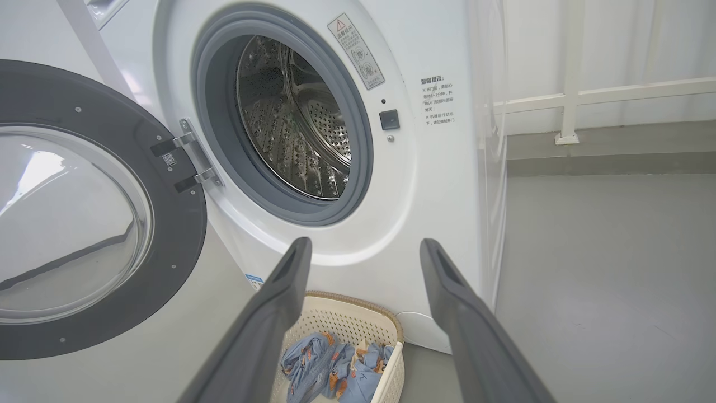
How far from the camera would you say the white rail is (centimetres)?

roughly 88.2 cm

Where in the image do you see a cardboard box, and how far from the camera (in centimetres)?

I don't see any cardboard box in this image.

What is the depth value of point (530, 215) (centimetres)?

roughly 84.0 cm

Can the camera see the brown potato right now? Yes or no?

no

